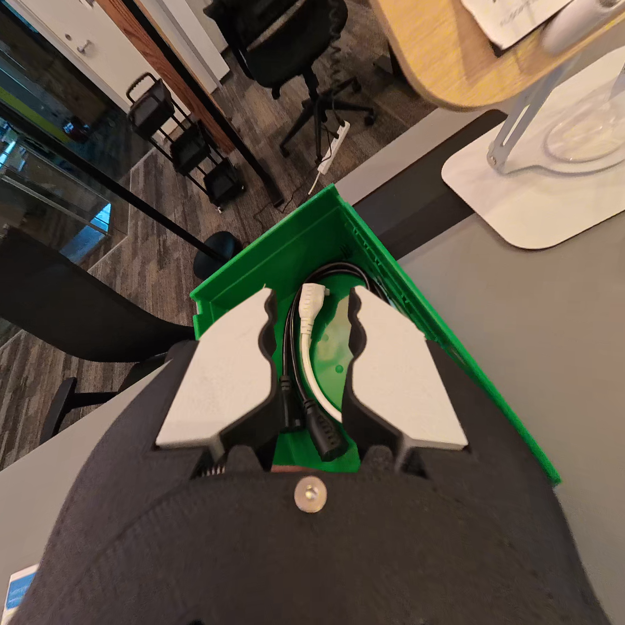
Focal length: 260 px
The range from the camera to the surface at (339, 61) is 201 cm.
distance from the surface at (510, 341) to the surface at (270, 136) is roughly 240 cm
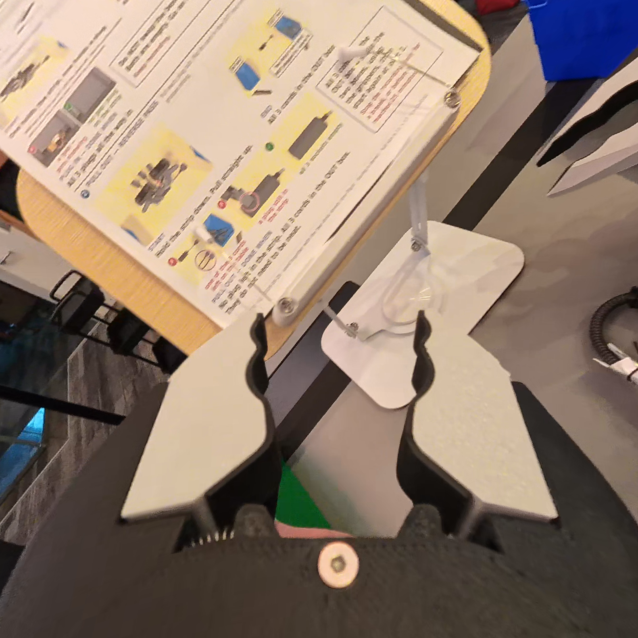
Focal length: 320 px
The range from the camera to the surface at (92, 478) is 7 cm.
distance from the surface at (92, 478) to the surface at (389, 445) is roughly 30 cm
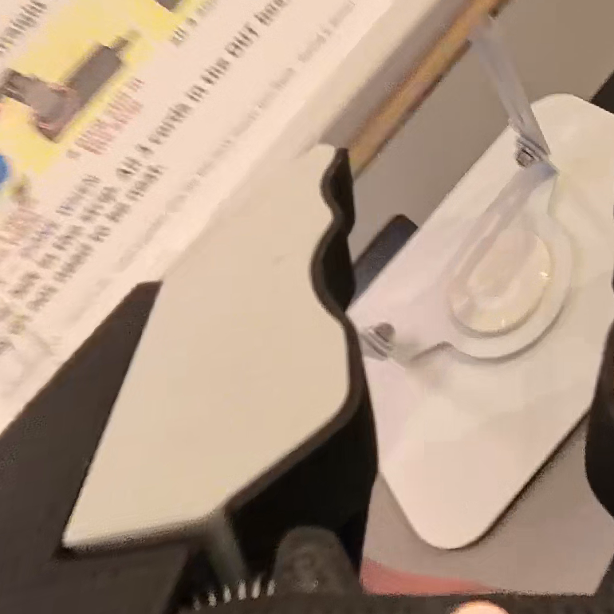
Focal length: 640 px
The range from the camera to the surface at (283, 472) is 7 cm.
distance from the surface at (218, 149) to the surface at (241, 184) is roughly 2 cm
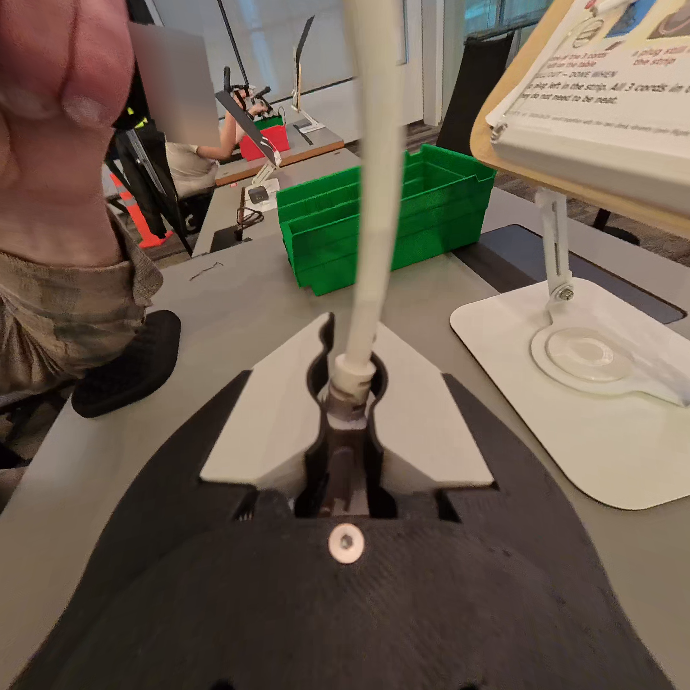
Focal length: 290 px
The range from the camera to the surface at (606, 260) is 35 cm.
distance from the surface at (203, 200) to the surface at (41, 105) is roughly 234 cm
